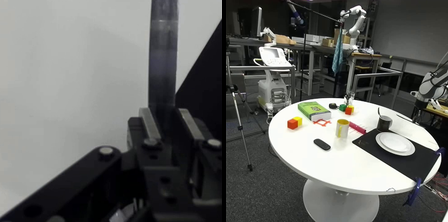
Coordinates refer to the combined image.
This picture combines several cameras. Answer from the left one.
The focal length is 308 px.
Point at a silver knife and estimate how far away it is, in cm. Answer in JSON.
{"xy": [163, 42], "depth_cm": 16.3}
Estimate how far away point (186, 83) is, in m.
0.277
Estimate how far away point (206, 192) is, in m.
0.118
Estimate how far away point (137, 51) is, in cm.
27.0
